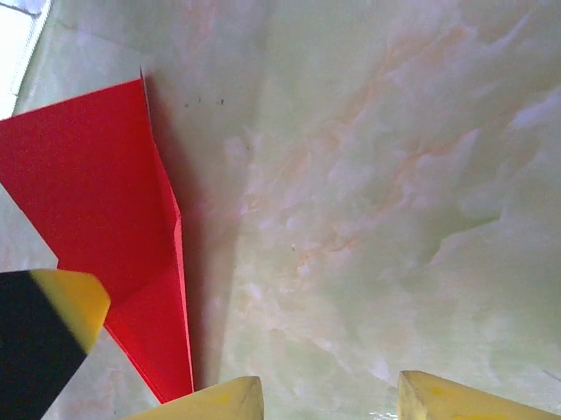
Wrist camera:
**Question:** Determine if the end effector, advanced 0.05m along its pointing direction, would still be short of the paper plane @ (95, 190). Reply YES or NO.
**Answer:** YES

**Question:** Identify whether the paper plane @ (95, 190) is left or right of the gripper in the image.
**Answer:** left

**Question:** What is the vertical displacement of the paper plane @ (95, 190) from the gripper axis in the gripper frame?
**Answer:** up: 0.01m

